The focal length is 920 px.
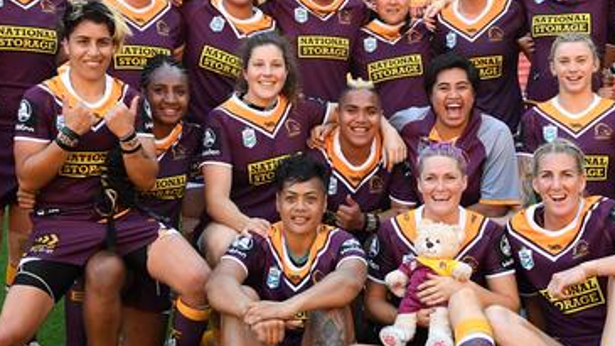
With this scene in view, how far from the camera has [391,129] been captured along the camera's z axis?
13.2ft

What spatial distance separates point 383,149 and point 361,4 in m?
1.05

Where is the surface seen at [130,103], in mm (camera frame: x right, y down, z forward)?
(-665, -262, 3519)

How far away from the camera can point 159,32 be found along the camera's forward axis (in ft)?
14.9

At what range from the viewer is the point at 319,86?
4688mm

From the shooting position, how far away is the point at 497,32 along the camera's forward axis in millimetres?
4504

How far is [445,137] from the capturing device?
3.89 metres

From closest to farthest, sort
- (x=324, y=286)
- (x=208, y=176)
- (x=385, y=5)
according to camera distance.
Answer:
(x=324, y=286) → (x=208, y=176) → (x=385, y=5)

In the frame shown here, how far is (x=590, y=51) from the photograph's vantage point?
367 cm

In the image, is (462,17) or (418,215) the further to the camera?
(462,17)

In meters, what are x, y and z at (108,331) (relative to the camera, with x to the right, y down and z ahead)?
(-0.75, 0.60, 3.53)

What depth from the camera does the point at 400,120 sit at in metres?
4.29

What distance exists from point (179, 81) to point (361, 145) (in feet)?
2.69

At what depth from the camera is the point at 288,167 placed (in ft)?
11.0

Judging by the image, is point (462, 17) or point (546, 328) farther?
point (462, 17)

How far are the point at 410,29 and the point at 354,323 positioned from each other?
167 cm

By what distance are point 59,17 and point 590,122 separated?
2227 millimetres

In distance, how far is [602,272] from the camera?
9.71ft

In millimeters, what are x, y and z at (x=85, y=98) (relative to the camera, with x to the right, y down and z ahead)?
(-827, -278, 3490)

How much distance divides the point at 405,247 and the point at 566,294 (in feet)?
1.96

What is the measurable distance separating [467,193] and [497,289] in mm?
733

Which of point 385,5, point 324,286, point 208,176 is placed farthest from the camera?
point 385,5

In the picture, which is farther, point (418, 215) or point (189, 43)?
point (189, 43)
